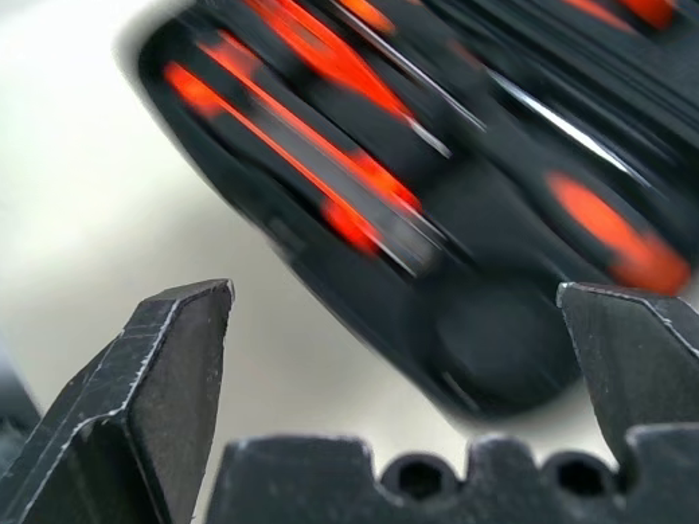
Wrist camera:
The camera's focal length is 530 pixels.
Q1. How far is the black tool case at (476,219) from me, looking through this camera? Roughly is fine.
A1. 193 mm

Q2. Could you check which is nearer to the camera, the spot at (651,405) or the spot at (34,386)?
A2. the spot at (651,405)

Q3. Between the spot at (4,239) and the spot at (34,386), how far is it? Roughly is fine.
A3. 71 mm

Q4. Determine the distance from the black tool case at (476,219) to the spot at (221,92). Roughly is fine.
A4. 119 mm

Q5. How far apart, point to point, are the spot at (359,125) and the spot at (670,36)? Roughly is fine.
A5. 135 mm

Q6. Is the spot at (221,92) less than 300 mm out from the lens?
A6. yes

Q7. Give the 3D distance separating the spot at (651,405) and the spot at (265,34). Roughly is fine.
A7. 225 mm

Q8. How far back from the lens is the spot at (4,239)? Roughly is fine.
A8. 230 mm

